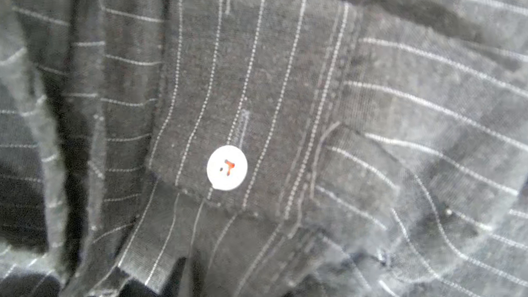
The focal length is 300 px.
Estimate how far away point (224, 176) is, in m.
0.085
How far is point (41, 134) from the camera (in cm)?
7.4
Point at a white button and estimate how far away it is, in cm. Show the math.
Location: (226, 162)
Edge pixels: (220, 146), (233, 188)
Size in the image = √((233 - 220)² + (188 - 146)²) = 44 px
Actual size ≈ 1.2 cm
Depth = focal length · actual size / size in the image = 300 · 1.2 / 44 = 8.2 cm
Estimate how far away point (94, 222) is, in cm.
8.3
